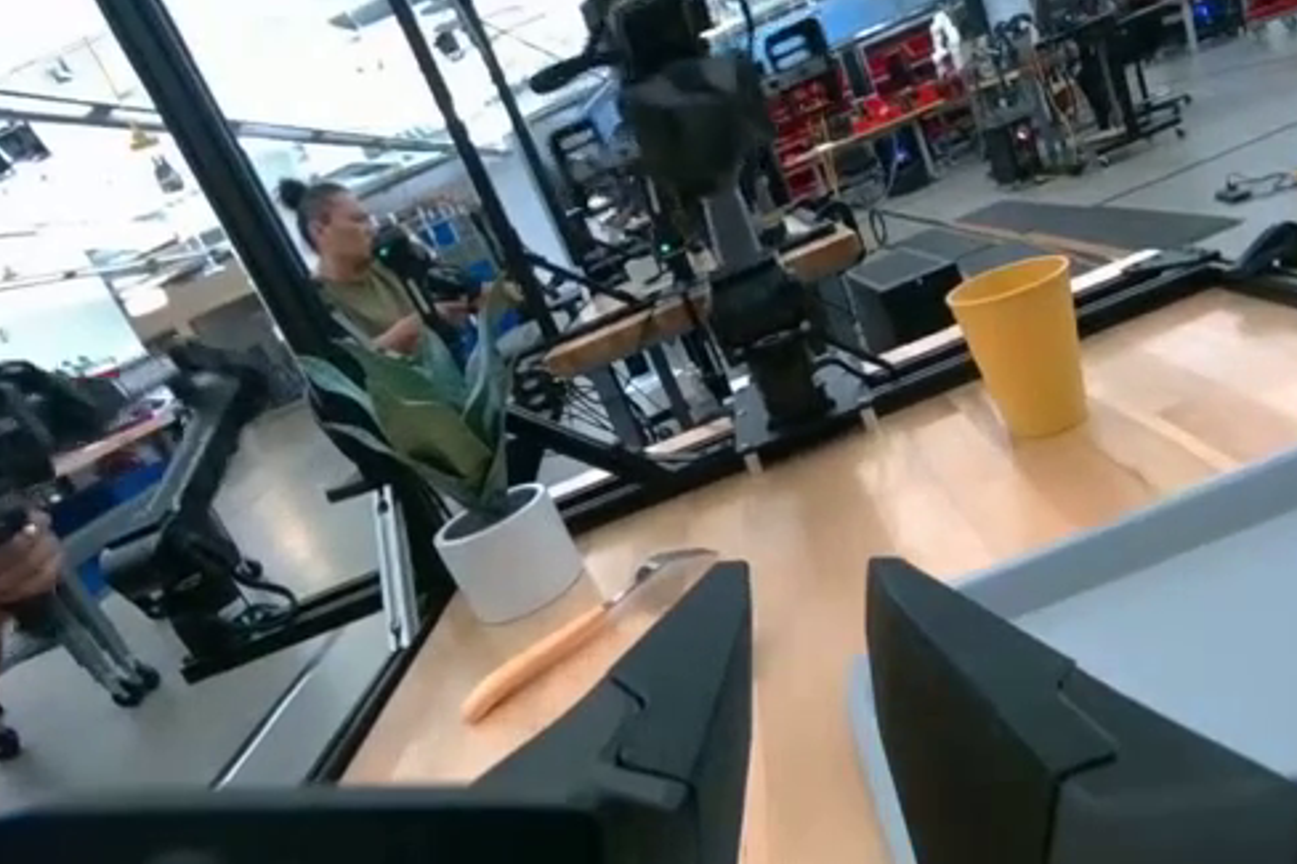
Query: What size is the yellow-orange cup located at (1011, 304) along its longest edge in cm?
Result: roughly 12.3 centimeters
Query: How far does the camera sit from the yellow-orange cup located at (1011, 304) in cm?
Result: roughly 56.4 centimeters
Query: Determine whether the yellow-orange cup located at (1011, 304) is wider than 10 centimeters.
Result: no
